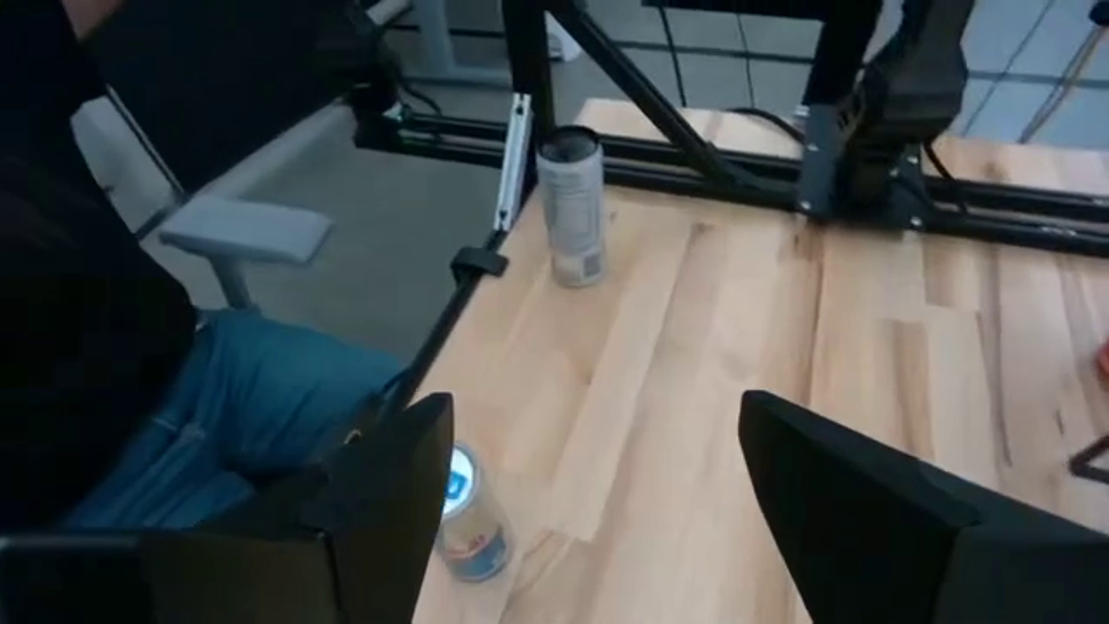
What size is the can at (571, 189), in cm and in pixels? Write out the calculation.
Real span ~ 15.8 cm
Endpoints: (568, 125), (576, 286)
Span in pixels = sqrt((576 - 568)**2 + (286 - 125)**2) = 161 px
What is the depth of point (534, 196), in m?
0.683
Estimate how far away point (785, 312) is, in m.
0.539
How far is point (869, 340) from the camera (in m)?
0.510
